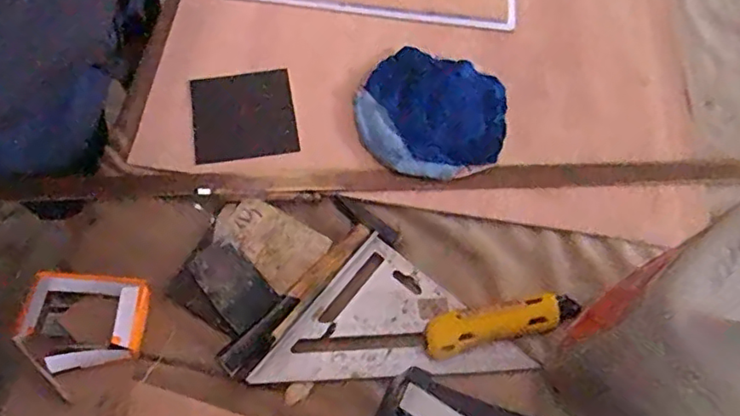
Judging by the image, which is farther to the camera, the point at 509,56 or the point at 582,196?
the point at 509,56

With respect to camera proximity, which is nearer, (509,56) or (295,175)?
(295,175)

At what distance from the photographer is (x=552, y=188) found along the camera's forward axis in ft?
2.03

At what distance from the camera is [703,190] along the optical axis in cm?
63.6

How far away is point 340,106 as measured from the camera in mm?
628

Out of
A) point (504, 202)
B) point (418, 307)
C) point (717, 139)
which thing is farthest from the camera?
point (717, 139)

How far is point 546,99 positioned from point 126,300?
486 mm

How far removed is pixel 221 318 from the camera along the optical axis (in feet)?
1.67

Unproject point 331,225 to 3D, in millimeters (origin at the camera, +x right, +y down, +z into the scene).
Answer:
(-40, 16, 571)

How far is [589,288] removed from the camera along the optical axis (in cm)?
58.1

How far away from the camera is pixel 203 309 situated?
514 mm

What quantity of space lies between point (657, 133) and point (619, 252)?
0.508ft

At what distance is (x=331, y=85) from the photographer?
25.02 inches

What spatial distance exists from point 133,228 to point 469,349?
33.4 centimetres

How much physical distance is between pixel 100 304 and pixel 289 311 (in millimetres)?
174

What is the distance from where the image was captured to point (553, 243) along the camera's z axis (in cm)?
60.0

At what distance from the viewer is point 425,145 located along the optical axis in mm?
607

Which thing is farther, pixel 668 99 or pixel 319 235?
pixel 668 99

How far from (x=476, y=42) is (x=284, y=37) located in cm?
22.5

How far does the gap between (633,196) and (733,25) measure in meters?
0.28

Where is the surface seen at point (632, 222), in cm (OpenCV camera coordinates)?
(24.7, 1.2, 61.3)

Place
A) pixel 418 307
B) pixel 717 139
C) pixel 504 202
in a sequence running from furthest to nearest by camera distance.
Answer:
pixel 717 139 → pixel 504 202 → pixel 418 307

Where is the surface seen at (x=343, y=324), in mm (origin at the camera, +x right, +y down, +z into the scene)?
(-27, 104, 531)
